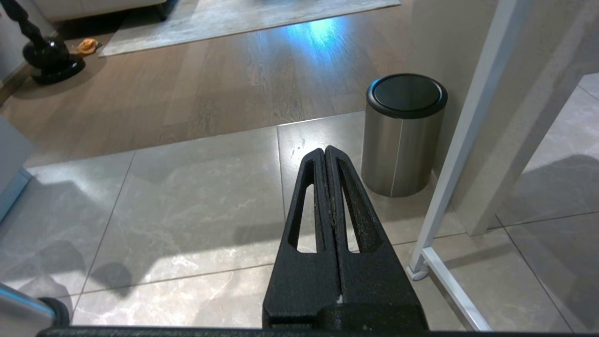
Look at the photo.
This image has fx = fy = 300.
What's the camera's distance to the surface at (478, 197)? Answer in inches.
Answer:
~29.0 inches.
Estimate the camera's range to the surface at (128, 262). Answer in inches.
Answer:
~34.3 inches.
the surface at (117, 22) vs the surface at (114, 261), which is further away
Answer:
The surface at (117, 22).
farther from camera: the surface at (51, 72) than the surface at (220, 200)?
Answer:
Yes.
